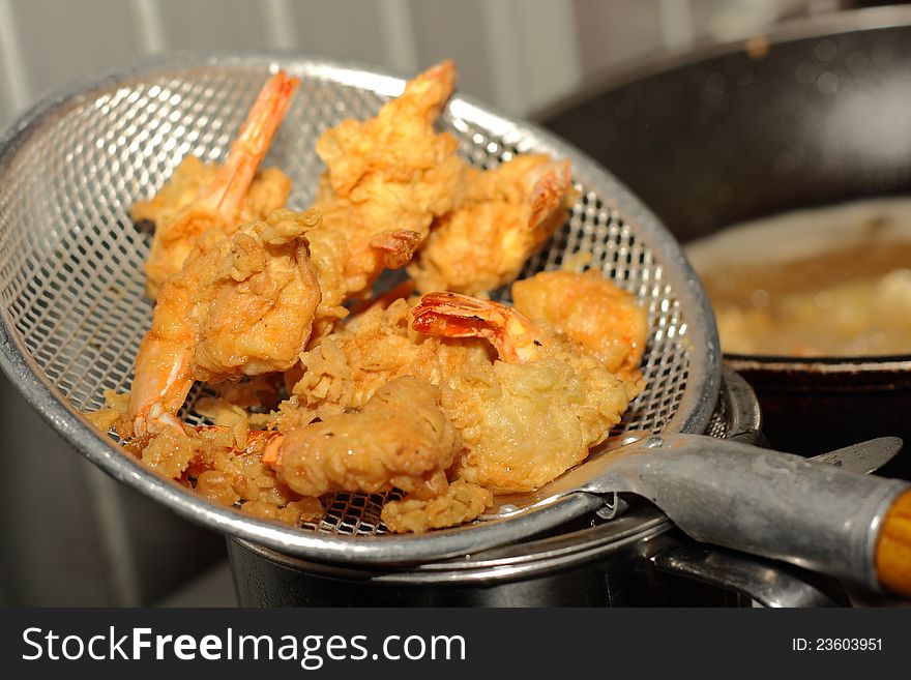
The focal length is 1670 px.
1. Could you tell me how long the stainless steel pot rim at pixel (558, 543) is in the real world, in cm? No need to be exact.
14 centimetres
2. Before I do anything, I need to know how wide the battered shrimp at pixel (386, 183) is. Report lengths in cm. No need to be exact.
5 centimetres
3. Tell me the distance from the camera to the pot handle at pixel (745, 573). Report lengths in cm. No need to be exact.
46 centimetres
